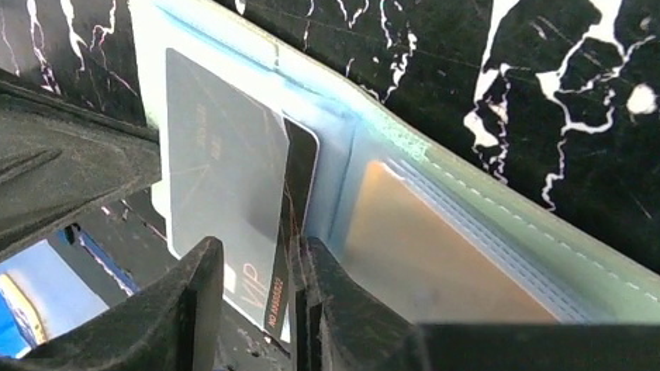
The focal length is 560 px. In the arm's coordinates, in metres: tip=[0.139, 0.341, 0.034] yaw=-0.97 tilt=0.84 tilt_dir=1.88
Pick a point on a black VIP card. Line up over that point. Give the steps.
Black VIP card: at (242, 163)
Going straight down, the gripper lands at: (276, 232)
Error right in the image ~ -0.013 m
Error up in the image ~ 0.016 m
Image right, in the arm's axes = (cos(yaw), sin(yaw)) = (cos(-0.97), sin(-0.97)) = (0.565, -0.825)
Image up, in the arm's axes = (-sin(yaw), cos(yaw)) = (0.825, 0.565)
Move = error right * image right + error up * image up = -0.013 * (0.565, -0.825) + 0.016 * (0.825, 0.565) = (0.006, 0.020) m
New position = tip + move = (0.139, 0.341) + (0.006, 0.020) = (0.145, 0.361) m
Distance to move = sqrt(0.006**2 + 0.020**2) = 0.021 m
Lined up before moving (within 0.02 m)? 0.021 >= 0.02, so no
